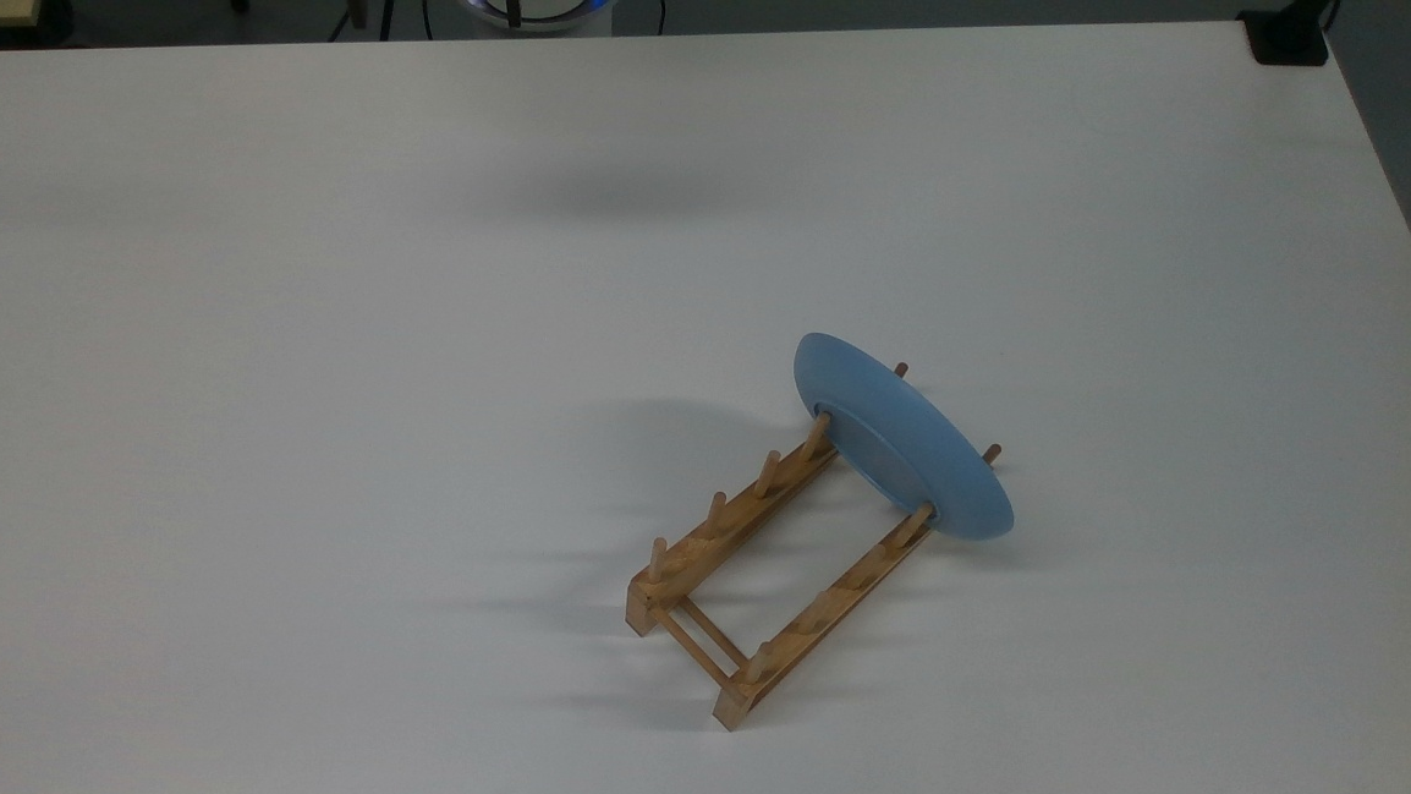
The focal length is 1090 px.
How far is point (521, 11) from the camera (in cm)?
64.9
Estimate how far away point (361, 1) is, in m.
0.65
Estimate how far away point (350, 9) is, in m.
0.64
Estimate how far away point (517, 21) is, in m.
0.65
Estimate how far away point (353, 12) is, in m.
0.64
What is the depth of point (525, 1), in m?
0.64
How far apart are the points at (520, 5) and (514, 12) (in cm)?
0.6
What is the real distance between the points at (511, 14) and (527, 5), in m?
0.01
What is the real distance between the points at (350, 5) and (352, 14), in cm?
0.6
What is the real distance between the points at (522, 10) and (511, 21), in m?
0.009
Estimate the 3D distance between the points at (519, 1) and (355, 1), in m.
0.10
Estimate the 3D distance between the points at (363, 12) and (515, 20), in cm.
9.1
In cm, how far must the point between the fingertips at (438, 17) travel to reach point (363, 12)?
4.4
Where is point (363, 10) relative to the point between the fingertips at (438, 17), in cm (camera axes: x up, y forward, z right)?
0.2, -0.7, -4.3
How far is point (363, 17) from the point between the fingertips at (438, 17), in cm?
4.4
